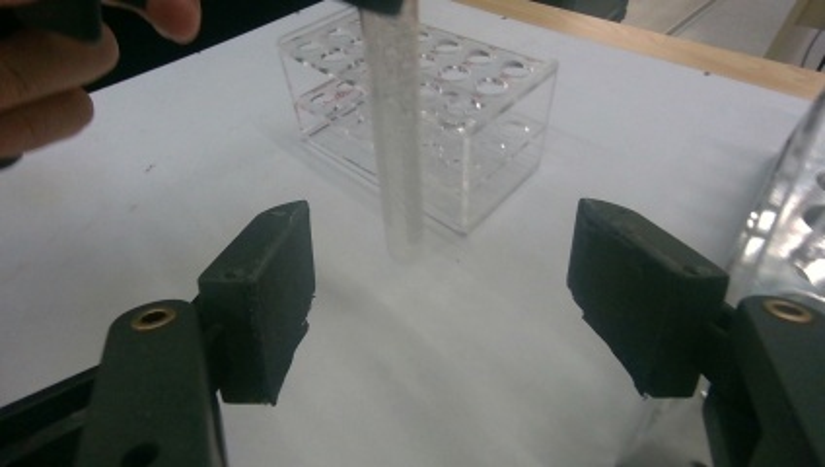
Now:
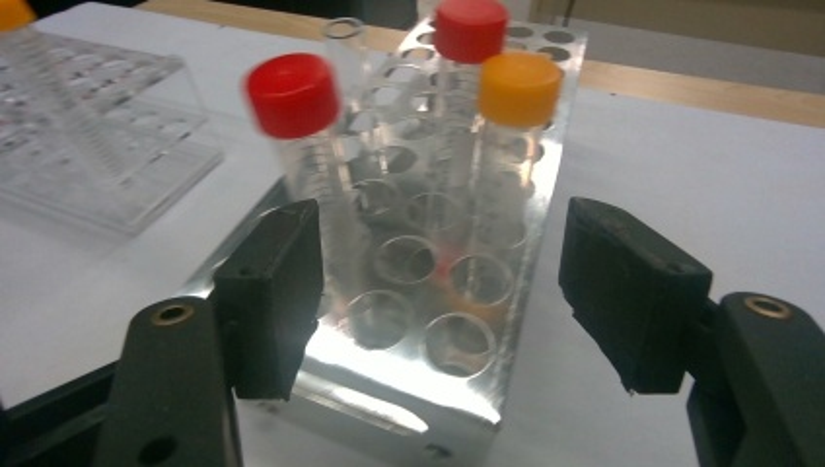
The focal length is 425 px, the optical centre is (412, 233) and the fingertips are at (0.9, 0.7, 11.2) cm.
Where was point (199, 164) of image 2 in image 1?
[522, 172]
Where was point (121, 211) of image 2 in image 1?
[461, 211]
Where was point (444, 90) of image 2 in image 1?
out of view
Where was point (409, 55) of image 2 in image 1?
out of view
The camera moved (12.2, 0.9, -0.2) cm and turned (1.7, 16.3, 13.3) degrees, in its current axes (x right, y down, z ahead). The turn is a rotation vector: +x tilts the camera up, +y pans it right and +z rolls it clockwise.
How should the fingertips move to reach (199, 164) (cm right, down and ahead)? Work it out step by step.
Same point in image 1: (522, 172)
Lens distortion: small
Corrected for the turn = (522, 172) rotated by (-1.7, -16.3, -13.3) degrees = (385, 177)
Disparity in x = 385 − 199 = 186 px
Pixels from centre = 385 − 412 = -27 px
Depth = (focal length × move right − pixels from centre × move ahead) / disparity = (425 × 12.2 − (-27) × (-0.2)) / 186 = (5185 − 5.4) / 186 = 5179.6 / 186 = 27.8 cm
Right of the camera = (x − centre x) × depth / focal length = (199 − 412) × 27.8 / 425 = -13.9 cm
Down from the camera = (y − centre y) × depth / focal length = (164 − 233) × 27.8 / 425 = -4.5 cm
From the fingertips = (right, down, depth) − fingertips = (-13.9, -4.5, 27.8) − (0.9, 0.7, 11.2) = (-14.8, -5.2, 16.6) cm
Between the fingers? no
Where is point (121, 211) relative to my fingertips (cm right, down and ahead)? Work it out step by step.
Same point in image 1: (461, 211)
Lens distortion: small
Corrected for the turn = (461, 211) rotated by (-1.7, -16.3, -13.3) degrees = (335, 227)
Disparity in x = 335 − 121 = 214 px
Pixels from centre = 335 − 412 = -77 px
Depth = (focal length × move right − pixels from centre × move ahead) / disparity = (425 × 12.2 − (-77) × (-0.2)) / 214 = (5185 − 15.4) / 214 = 5169.6 / 214 = 24.2 cm
Right of the camera ≈ -16.8 cm
Down from the camera ≈ -1.3 cm
From the fingertips = (right, down, depth) − fingertips = (-16.8, -1.3, 24.2) − (0.9, 0.7, 11.2) = (-17.7, -2.0, 13.0) cm
Between the fingers? no
